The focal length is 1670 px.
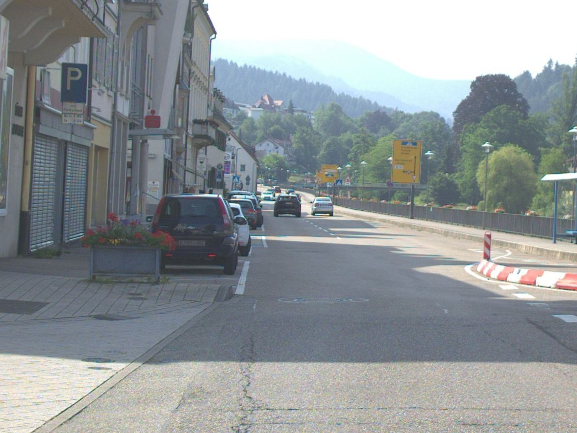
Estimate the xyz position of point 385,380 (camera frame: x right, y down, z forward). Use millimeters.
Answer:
(733, 1235, 12668)

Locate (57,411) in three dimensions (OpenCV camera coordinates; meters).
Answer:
(-1.52, 1.28, 11.00)

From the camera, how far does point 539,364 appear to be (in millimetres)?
13778

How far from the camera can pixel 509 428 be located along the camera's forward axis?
10.3 metres

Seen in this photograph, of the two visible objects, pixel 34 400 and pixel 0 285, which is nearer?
pixel 34 400

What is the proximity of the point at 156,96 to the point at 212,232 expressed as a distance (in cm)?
3436

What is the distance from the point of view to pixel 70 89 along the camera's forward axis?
115 ft

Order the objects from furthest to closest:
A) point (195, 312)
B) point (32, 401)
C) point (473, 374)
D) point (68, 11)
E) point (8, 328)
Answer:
point (68, 11) > point (195, 312) > point (8, 328) > point (473, 374) > point (32, 401)

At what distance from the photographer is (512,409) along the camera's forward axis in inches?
441

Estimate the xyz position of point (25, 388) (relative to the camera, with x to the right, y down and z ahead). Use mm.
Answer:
(-1908, 1243, 12134)

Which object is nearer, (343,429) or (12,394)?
(343,429)

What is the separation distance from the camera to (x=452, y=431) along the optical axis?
33.4 ft

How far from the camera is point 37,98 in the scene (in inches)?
1196

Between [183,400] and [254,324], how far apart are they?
20.4 ft

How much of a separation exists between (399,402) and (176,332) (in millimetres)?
5713

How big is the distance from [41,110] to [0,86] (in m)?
4.78

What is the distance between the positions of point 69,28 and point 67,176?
7.45 meters

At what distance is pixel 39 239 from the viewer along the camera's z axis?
30742 millimetres

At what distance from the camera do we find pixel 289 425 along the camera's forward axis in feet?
34.3

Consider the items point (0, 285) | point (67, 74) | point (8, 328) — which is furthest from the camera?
point (67, 74)

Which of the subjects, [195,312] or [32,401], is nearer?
[32,401]

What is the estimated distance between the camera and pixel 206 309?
773 inches

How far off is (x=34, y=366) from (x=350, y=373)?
2.55 meters
